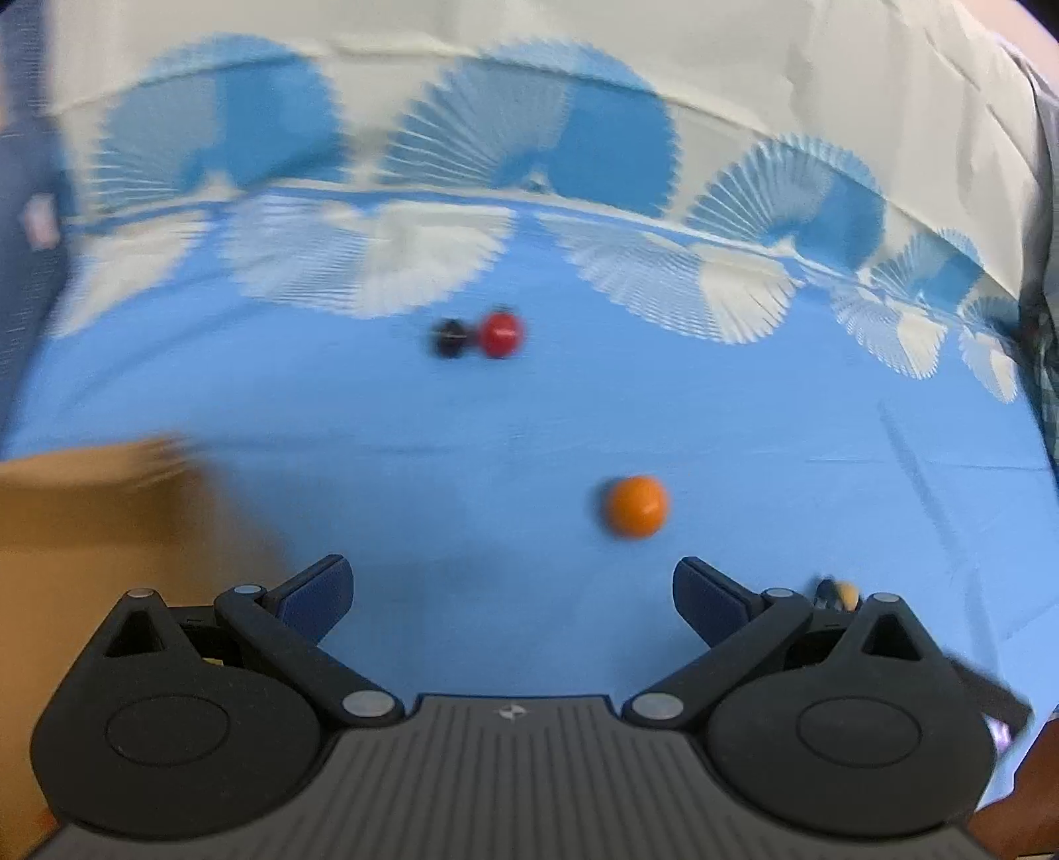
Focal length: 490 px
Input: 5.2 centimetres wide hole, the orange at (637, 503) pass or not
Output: yes
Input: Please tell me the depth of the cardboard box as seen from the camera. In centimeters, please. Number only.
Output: 22.2
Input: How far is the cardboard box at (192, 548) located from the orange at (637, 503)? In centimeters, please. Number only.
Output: 25.9
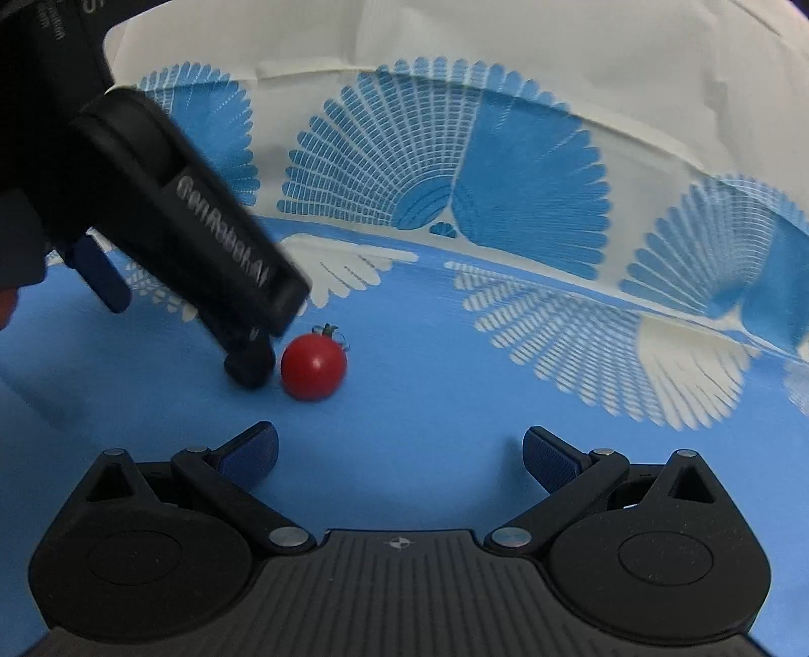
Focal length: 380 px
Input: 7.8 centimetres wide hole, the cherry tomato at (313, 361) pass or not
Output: yes
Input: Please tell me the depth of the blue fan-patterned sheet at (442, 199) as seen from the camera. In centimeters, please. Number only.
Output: 28.4
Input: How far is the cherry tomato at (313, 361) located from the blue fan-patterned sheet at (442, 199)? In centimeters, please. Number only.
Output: 18.2
